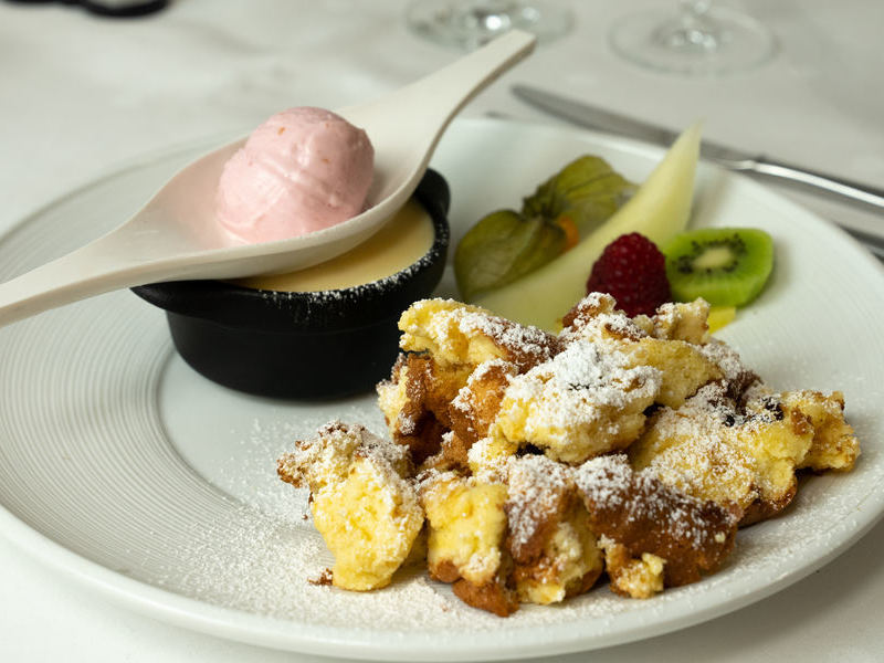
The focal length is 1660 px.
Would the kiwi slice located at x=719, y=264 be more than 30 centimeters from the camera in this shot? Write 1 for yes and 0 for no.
1
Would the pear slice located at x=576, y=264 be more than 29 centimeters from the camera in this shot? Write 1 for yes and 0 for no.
1
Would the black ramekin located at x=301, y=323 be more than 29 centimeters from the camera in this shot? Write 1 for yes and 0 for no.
1
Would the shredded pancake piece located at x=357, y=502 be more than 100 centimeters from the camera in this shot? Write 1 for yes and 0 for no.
0
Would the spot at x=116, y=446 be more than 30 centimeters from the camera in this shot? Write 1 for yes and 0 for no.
1
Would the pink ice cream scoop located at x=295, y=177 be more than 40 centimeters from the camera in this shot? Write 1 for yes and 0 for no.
1
